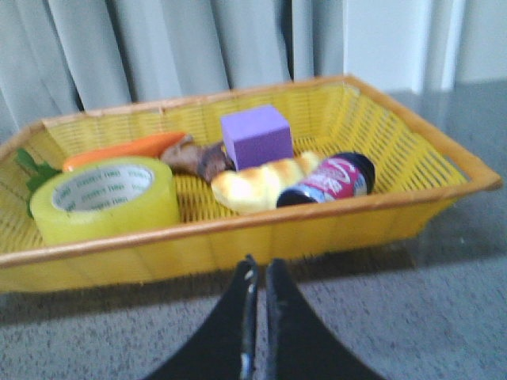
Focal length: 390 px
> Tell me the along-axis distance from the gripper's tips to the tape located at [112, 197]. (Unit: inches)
9.7 in along the approach axis.
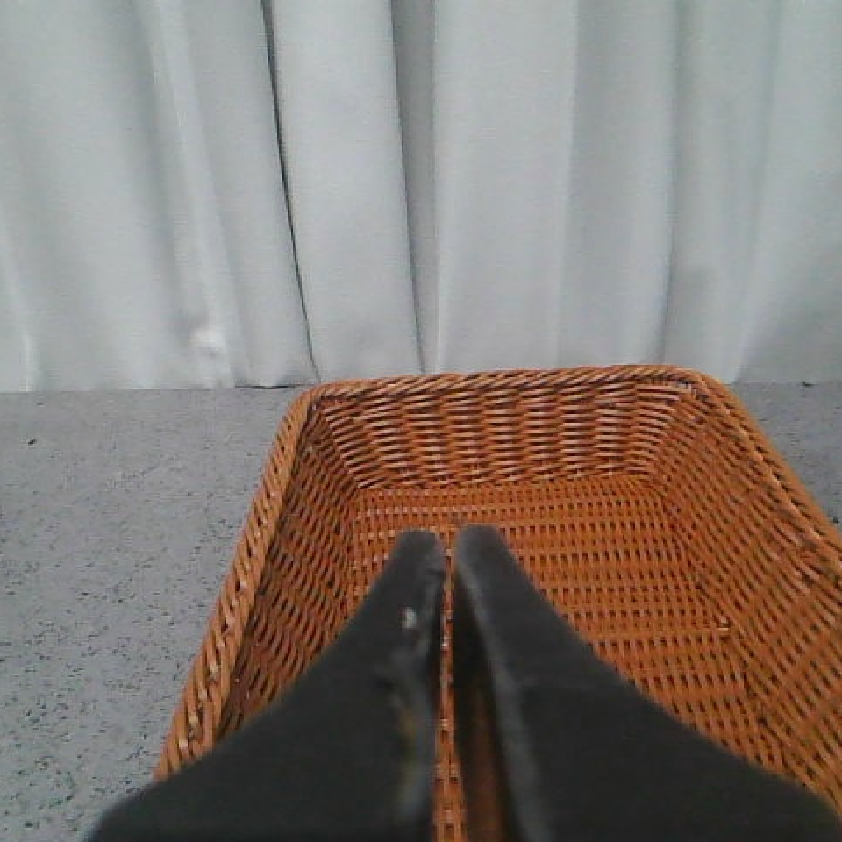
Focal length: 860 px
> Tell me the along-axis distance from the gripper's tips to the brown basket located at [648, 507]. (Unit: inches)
12.5 in along the approach axis.
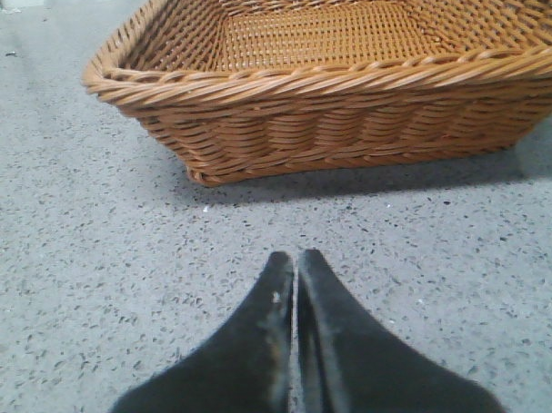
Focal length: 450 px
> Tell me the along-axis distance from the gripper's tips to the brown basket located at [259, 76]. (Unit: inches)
3.2 in along the approach axis.
